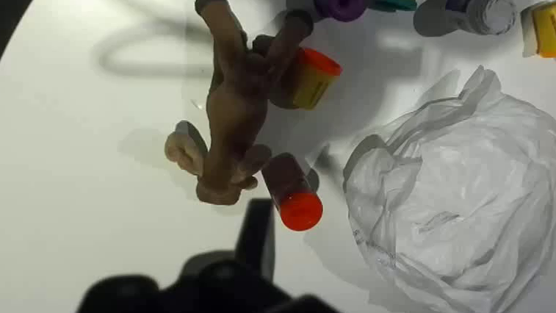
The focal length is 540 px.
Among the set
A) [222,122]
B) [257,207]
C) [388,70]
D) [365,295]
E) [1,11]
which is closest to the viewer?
[257,207]

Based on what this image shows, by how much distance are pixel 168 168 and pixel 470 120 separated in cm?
35.5

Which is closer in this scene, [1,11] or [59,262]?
[59,262]

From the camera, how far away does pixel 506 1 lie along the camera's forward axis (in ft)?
1.649

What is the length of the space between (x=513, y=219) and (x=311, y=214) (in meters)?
0.329

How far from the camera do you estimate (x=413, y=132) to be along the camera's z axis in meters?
0.638

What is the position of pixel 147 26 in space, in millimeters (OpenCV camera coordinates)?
(-134, -134, 565)

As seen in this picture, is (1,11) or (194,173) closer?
(194,173)

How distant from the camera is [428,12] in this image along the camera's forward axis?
0.603 meters

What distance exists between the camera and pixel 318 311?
95 millimetres

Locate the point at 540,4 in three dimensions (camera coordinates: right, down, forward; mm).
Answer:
(315, -183, 622)

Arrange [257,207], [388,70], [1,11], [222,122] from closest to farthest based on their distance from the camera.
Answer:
1. [257,207]
2. [222,122]
3. [388,70]
4. [1,11]

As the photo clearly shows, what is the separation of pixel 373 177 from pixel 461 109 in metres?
0.148

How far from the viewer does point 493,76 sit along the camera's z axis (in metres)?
0.636

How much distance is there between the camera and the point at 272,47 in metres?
0.554

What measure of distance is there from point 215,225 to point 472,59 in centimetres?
36.9

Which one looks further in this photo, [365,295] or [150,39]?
[365,295]

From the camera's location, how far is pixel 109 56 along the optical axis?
1.875 feet

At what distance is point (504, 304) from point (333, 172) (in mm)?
294

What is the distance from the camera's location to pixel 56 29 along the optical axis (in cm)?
55.4

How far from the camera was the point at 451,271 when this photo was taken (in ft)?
2.273

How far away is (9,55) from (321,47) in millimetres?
319

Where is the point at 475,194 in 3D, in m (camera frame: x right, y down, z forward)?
(0.245, 0.047, 0.654)
